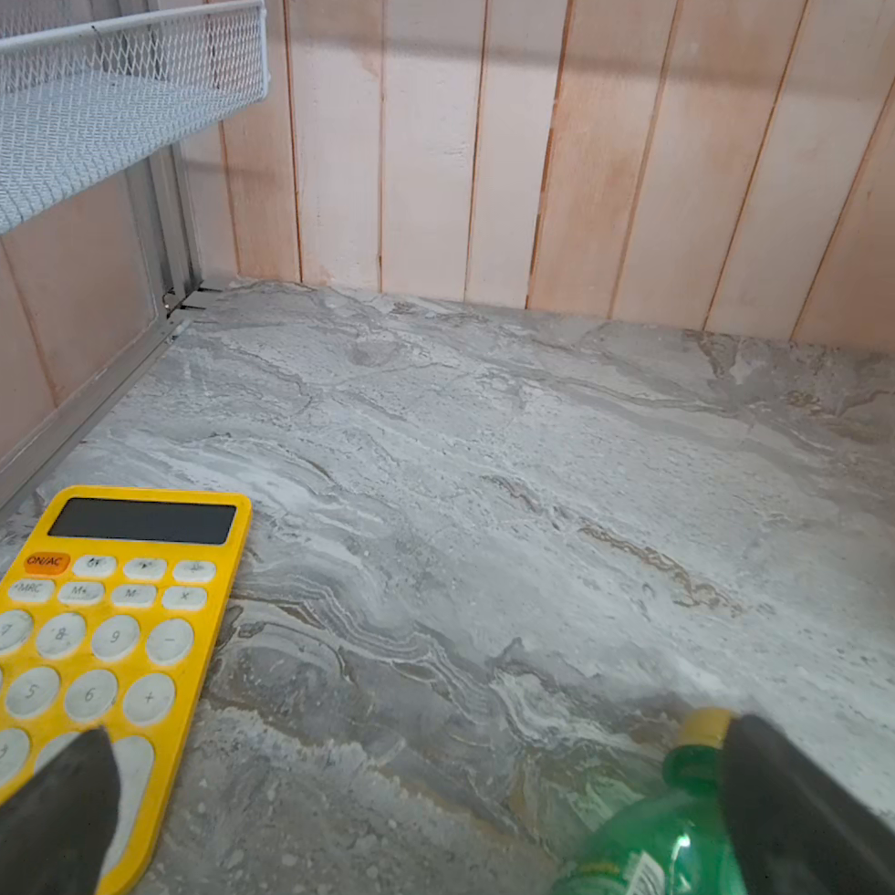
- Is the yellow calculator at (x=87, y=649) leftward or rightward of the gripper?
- left
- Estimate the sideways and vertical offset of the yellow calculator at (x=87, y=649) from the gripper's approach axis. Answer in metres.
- 0.115 m left, 0.080 m down
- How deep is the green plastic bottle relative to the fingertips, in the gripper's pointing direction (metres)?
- 0.021 m
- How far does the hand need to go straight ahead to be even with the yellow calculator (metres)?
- 0.097 m
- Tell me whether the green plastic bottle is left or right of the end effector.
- right
